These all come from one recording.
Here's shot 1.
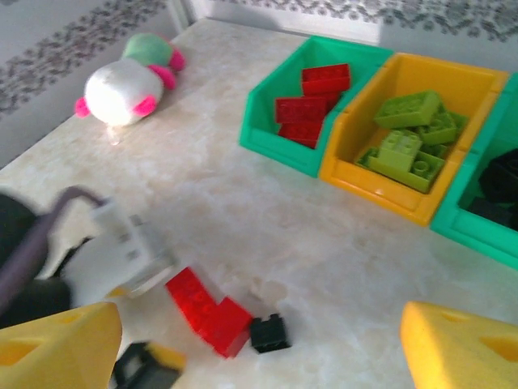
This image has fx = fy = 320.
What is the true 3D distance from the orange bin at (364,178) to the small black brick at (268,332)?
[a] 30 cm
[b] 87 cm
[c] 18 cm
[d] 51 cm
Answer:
[c]
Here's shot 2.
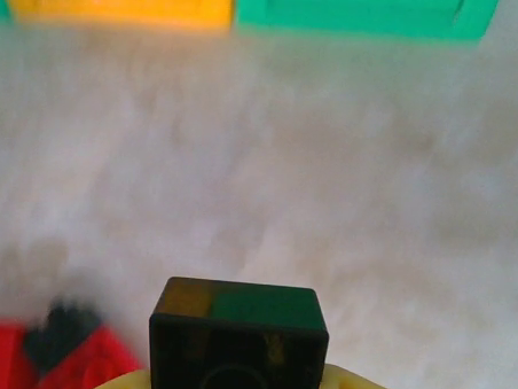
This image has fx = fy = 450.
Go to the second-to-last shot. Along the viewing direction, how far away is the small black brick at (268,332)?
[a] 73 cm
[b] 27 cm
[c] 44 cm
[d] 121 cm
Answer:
[b]
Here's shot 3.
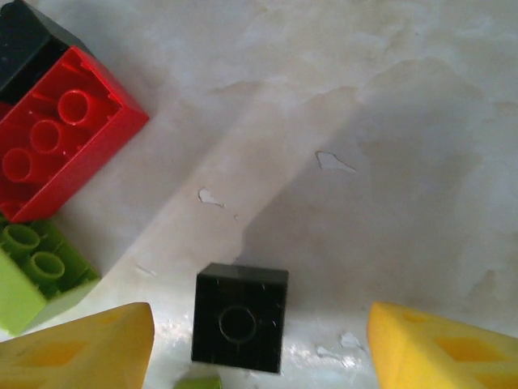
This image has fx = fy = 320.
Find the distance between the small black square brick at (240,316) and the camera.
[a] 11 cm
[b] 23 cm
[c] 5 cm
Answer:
[a]
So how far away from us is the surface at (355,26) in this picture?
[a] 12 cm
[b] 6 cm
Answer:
[a]
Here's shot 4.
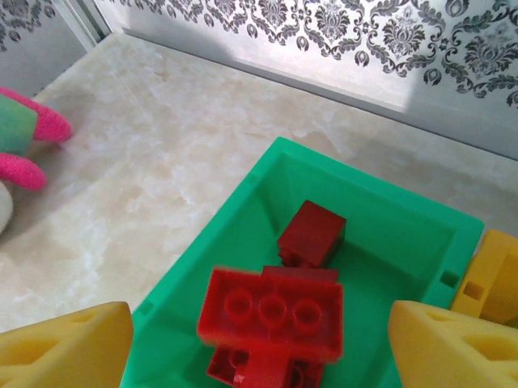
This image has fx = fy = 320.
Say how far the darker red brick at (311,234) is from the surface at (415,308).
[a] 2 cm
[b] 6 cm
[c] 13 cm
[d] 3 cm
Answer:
[c]
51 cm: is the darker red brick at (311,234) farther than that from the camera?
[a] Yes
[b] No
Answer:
[b]
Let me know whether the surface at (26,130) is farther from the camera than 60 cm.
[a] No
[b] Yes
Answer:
[a]
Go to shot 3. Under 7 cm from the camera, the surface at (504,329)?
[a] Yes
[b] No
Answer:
[b]
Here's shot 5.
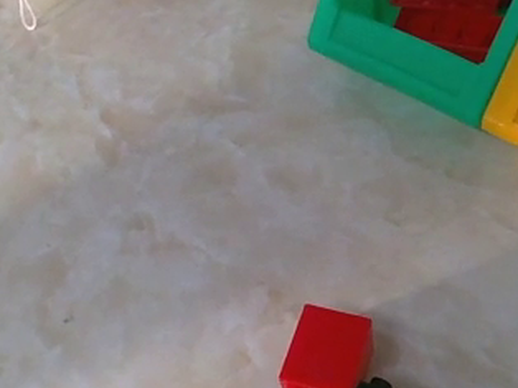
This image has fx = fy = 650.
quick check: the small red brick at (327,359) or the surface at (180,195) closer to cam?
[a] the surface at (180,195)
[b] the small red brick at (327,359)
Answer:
[b]
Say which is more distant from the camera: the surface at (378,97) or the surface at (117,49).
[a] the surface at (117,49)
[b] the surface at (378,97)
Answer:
[a]
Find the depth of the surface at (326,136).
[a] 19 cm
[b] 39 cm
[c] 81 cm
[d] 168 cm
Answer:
[b]
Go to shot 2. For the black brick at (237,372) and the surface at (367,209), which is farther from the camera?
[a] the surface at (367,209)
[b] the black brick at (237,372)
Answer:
[a]
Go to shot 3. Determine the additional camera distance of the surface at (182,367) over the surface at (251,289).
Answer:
3 cm
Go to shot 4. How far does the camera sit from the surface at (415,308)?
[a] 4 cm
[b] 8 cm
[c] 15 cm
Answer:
[b]
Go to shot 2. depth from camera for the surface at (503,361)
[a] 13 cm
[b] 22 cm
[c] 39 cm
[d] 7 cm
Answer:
[b]
